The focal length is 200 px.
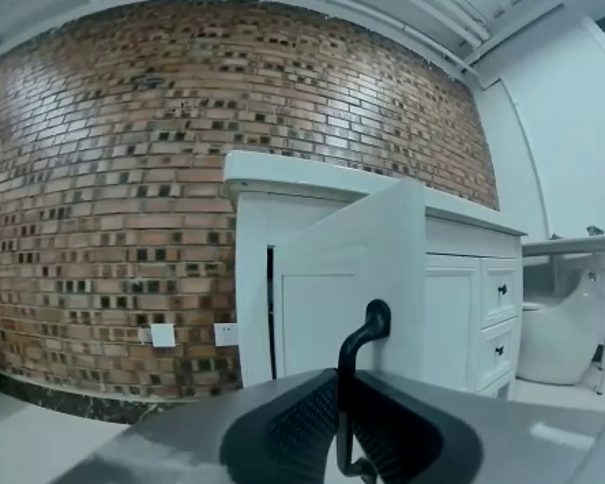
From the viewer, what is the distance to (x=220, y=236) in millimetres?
787

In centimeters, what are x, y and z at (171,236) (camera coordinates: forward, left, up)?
(75.1, 50.7, 2.8)

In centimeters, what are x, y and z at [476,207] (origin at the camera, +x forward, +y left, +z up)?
(44.6, -47.2, 10.7)

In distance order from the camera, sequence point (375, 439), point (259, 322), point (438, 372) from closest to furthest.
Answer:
point (375, 439) → point (259, 322) → point (438, 372)

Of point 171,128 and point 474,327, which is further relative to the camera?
point 171,128

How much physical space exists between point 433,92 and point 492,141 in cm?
70.8

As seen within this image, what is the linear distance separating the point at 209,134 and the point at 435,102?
1.496 metres

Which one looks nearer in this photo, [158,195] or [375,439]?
[375,439]

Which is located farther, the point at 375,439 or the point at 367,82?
the point at 367,82

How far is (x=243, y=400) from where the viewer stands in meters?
0.069

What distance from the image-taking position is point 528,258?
0.960m

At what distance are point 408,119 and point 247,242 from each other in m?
1.273

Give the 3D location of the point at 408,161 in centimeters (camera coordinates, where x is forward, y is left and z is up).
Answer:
(102.0, -57.1, 46.3)

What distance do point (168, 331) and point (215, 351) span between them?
0.202 m

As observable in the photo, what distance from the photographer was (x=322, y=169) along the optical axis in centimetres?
35.0

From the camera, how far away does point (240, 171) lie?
32.0 cm

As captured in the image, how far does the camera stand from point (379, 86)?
105.2cm

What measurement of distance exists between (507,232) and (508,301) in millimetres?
264

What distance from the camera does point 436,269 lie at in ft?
1.415

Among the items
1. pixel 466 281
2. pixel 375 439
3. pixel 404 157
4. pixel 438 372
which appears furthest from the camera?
pixel 404 157

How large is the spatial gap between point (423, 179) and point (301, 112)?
0.741 meters

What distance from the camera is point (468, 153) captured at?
120.1 cm

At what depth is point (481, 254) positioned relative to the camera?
0.484m
